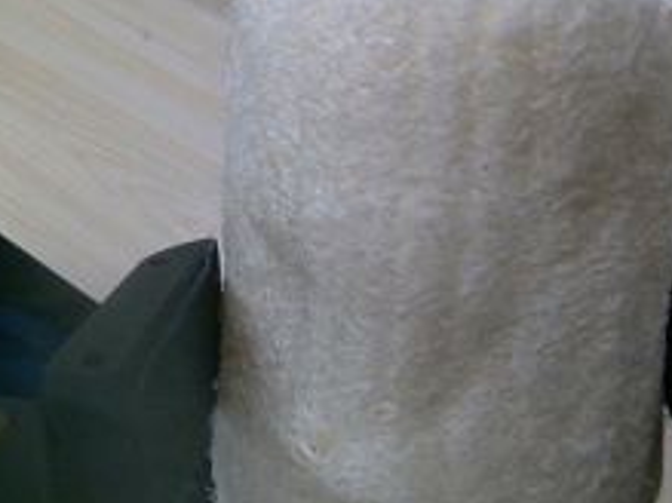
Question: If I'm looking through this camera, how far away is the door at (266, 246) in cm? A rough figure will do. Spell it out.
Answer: not in the image

